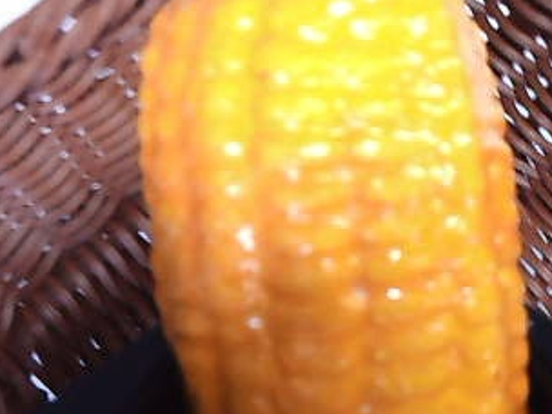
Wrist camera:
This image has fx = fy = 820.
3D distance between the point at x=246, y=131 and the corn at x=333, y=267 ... 0.7in.
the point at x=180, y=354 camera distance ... 4.2in.
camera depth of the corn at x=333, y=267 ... 3.7in.
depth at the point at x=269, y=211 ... 3.7in.
